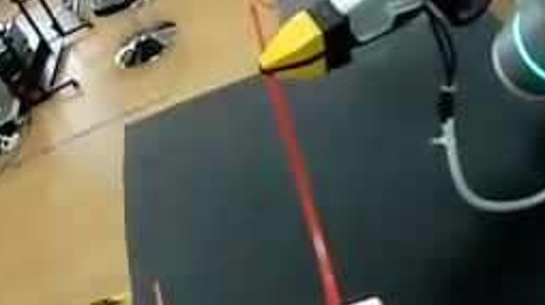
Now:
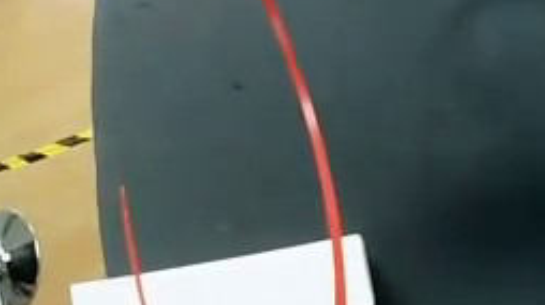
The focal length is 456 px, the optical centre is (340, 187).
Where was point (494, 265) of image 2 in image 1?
out of view
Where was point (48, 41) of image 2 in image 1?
[76, 211]
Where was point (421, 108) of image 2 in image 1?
[424, 201]
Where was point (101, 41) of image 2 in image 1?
[132, 179]
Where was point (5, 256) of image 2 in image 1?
out of view
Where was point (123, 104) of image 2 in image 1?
[154, 230]
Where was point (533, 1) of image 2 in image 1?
[508, 92]
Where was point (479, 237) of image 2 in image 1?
[498, 303]
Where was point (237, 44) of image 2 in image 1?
[253, 171]
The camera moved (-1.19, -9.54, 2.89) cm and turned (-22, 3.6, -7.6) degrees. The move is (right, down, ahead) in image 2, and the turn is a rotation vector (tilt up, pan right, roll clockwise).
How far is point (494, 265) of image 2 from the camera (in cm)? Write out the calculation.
Match in image 1: out of view, so can't triangulate
Estimated depth ~ 47.3 cm
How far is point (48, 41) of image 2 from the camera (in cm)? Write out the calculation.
Match in image 1: (76, 211)
Lens distortion: too large to triangulate
Estimated depth ~ 144.5 cm
